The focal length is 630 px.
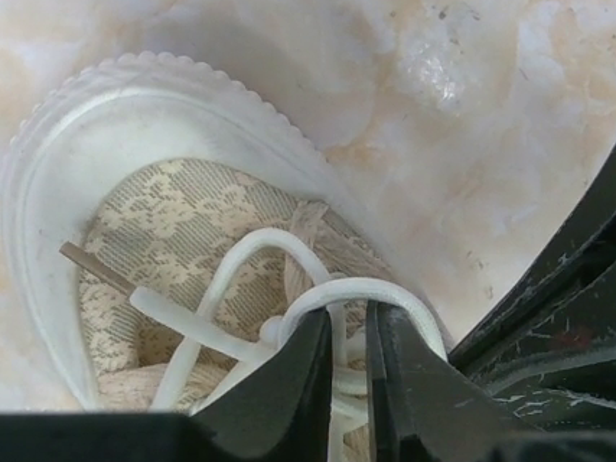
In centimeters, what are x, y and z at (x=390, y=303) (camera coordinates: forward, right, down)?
(13.7, 1.8, 1.6)

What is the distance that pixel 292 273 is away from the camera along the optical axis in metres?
0.157

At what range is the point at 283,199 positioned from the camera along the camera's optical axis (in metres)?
0.159

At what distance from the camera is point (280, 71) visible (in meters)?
0.203

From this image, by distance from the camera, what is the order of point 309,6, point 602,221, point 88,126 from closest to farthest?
point 602,221 → point 88,126 → point 309,6

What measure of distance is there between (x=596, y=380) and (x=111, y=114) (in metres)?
0.120

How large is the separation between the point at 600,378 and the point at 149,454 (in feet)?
0.338

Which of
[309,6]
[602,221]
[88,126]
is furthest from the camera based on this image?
[309,6]

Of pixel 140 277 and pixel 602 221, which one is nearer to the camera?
pixel 602 221

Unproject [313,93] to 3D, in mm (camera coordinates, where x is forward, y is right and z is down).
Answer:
(204, 2, -45)

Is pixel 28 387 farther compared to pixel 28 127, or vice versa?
pixel 28 387

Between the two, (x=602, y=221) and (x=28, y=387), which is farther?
(x=28, y=387)

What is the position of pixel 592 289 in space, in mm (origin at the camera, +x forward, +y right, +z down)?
(98, 46, 10)

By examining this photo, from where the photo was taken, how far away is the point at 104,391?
0.527ft

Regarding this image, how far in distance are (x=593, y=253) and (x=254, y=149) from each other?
8.5 cm

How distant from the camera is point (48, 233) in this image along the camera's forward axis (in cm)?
15.3

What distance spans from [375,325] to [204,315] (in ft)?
0.166

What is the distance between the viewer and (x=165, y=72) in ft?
0.519

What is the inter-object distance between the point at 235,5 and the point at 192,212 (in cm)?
7.7

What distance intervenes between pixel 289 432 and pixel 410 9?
0.167 m

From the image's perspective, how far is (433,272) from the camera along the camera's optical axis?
21.2 cm

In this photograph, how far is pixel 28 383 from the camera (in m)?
0.206

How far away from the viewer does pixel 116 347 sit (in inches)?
6.22
